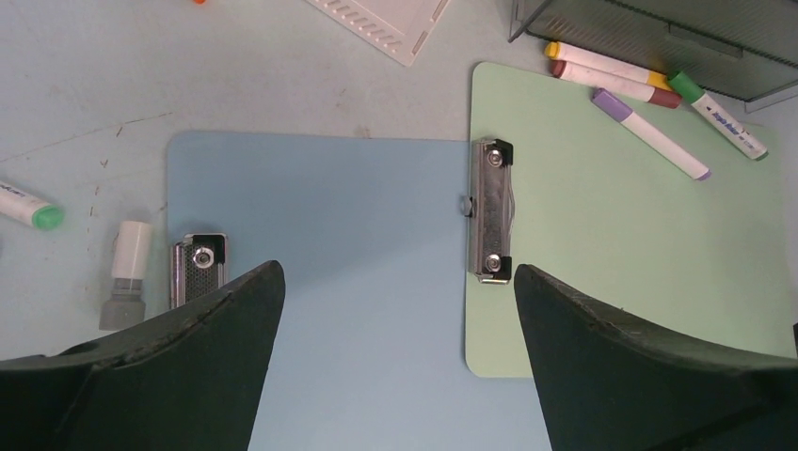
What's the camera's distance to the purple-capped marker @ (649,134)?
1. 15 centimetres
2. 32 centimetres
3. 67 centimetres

2.

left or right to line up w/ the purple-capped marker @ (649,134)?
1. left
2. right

2.

